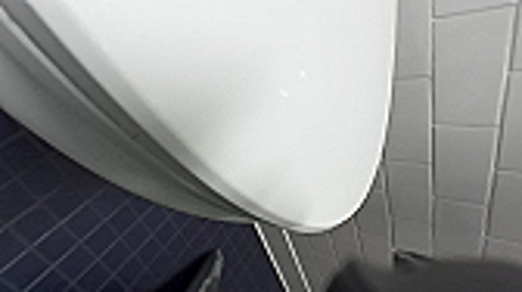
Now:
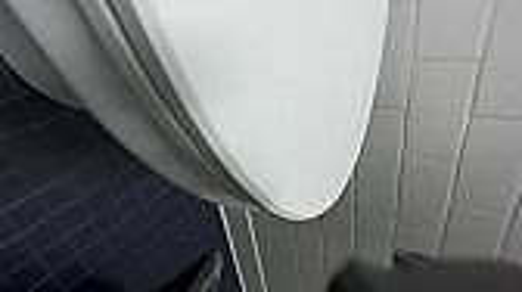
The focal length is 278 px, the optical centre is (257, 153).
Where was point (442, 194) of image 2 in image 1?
[484, 162]
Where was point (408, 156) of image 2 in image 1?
[439, 126]
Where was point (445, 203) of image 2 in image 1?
[489, 172]
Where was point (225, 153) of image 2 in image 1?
[236, 193]
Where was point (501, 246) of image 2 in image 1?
out of view
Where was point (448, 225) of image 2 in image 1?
[495, 194]
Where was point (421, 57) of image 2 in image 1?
[442, 13]
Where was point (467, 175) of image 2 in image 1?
[512, 138]
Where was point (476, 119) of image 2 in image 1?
[516, 75]
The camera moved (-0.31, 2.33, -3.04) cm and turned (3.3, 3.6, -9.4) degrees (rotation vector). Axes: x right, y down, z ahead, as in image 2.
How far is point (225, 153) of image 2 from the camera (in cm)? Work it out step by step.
In image 1: (236, 193)
Lens distortion: small
With the camera's turn undone = (236, 193) rotated by (-3.3, -3.6, 9.4) degrees = (210, 204)
Disparity in y = 204 - 153 = 51 px
Pixels from centre = 204 - 153 = 51 px
Depth = (focal length * move down - pixels from centre * move ahead) / disparity = (278 * 2.33 - 51 * (-3.04)) / 51 = (647.74 - (-155.04)) / 51 = 802.78 / 51 = 15.7 cm
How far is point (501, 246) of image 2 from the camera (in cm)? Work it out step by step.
In image 1: out of view, so can't triangulate
Depth ≈ 45.7 cm
